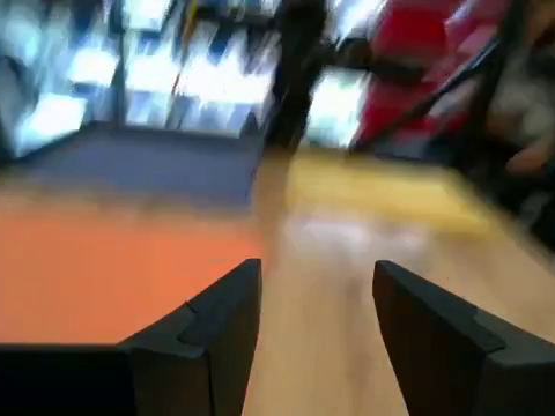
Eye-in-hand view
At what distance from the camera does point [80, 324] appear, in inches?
Approx. 9.3 in
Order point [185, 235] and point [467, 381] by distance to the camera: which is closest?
Point [467, 381]
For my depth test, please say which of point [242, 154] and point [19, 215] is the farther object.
Point [242, 154]
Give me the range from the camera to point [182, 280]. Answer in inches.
Approx. 11.0 in
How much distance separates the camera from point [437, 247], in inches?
Approx. 14.4 in
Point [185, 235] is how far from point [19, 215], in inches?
Approx. 5.4 in
